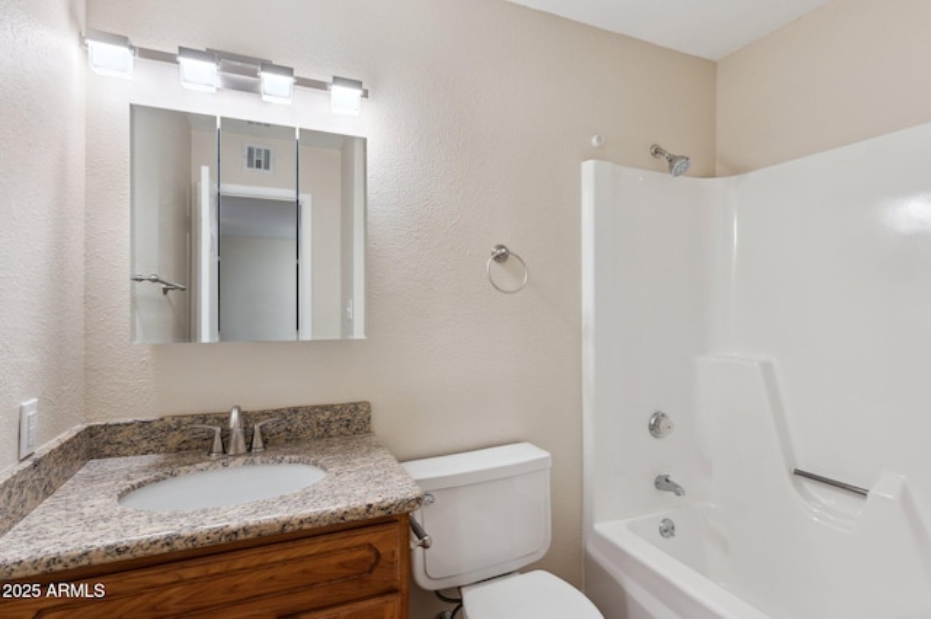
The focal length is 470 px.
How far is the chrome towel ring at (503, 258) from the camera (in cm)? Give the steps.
Opposite edges: (503, 244), (503, 294)
True size ≈ 18.7 cm
Size in the image = 294 - 244 = 50 px
Distance from the camera = focal length · true size / size in the image = 470 · 18.7 / 50 = 175.8 cm
